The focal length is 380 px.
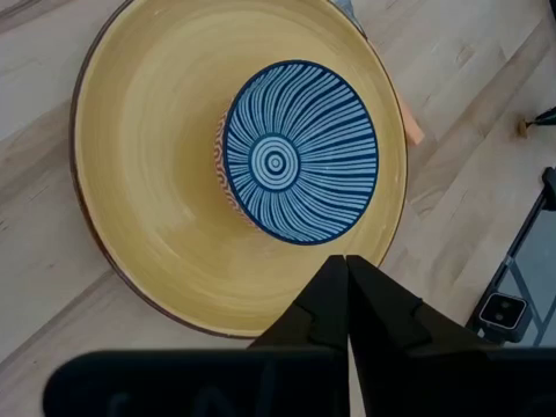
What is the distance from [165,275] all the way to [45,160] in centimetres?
9.7

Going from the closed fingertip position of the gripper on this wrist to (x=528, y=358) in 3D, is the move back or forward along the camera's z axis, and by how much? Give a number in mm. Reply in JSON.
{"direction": "back", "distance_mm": 74}

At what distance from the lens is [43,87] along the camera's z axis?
0.755 ft

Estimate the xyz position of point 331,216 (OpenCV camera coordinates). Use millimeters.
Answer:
(40, 6, 272)

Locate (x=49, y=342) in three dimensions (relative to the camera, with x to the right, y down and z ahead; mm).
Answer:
(-134, 79, 231)

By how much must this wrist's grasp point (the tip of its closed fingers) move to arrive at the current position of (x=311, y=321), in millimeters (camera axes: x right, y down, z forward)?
(-14, 0, -42)

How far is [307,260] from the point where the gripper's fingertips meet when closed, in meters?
0.208

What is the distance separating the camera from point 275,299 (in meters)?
0.296

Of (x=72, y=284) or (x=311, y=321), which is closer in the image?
(x=311, y=321)

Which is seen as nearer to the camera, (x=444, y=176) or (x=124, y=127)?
(x=124, y=127)

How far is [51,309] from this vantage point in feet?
0.761

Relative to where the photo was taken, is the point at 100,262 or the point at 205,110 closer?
the point at 100,262

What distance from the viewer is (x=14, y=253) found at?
223 mm

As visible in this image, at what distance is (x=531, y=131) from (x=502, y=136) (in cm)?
8.4

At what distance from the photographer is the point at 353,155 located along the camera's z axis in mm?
281

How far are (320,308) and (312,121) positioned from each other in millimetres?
229

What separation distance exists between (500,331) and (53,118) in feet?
1.537

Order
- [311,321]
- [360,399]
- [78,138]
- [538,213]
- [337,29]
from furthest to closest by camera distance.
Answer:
[538,213], [360,399], [337,29], [78,138], [311,321]

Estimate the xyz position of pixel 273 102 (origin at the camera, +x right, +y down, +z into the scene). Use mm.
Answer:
(-2, -75, 269)

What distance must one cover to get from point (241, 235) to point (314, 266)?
7.2cm

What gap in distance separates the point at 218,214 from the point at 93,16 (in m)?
0.147

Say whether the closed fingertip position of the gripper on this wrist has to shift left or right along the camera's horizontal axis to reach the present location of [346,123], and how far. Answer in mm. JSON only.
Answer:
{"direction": "right", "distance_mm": 31}

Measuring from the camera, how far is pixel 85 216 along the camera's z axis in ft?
0.731

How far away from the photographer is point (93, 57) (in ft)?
0.730

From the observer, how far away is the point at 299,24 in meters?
0.305

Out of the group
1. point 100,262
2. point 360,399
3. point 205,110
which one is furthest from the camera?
point 360,399

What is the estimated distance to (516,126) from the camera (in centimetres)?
49.7
